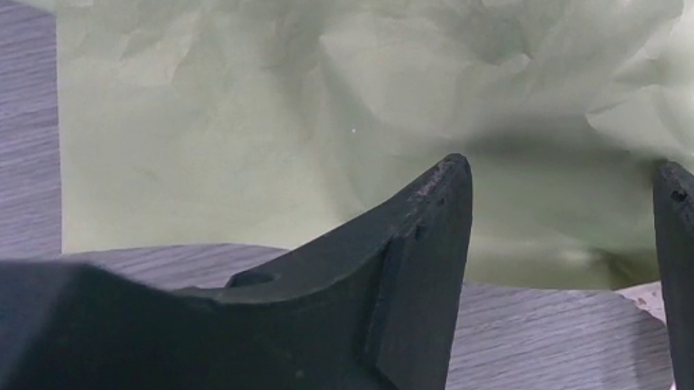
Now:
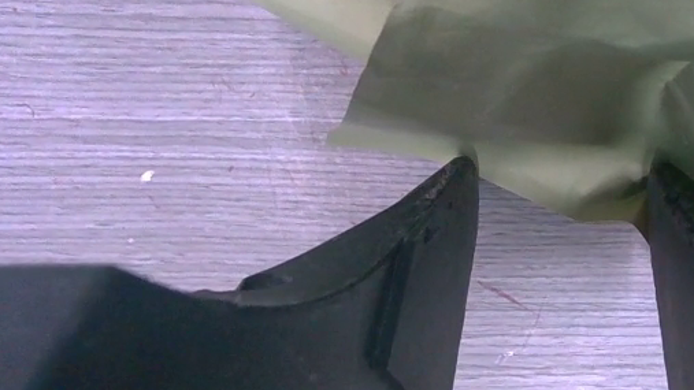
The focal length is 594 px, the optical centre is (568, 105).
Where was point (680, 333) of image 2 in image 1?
on the gripper
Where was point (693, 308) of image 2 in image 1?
on the gripper
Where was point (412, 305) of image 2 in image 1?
on the gripper
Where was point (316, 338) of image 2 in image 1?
on the gripper
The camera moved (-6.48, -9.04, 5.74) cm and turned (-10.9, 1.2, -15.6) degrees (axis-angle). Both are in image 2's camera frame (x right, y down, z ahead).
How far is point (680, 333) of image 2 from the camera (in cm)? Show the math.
Match in image 1: it moves with the camera, so can't triangulate
Depth ≈ 10.1 cm
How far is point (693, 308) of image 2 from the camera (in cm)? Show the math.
Match in image 1: it moves with the camera, so can't triangulate
Depth ≈ 9.0 cm
